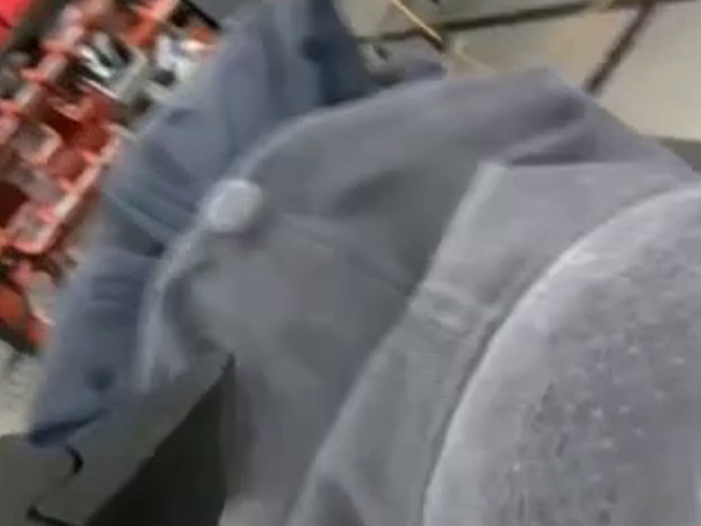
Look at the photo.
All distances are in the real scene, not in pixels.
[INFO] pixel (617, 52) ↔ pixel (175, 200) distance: 2.01 m
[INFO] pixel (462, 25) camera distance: 2.87 m
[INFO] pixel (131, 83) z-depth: 2.04 m
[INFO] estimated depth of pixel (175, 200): 0.25 m
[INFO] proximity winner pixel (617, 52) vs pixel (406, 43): pixel (617, 52)
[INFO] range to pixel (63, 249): 2.11 m
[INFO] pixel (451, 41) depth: 2.85 m
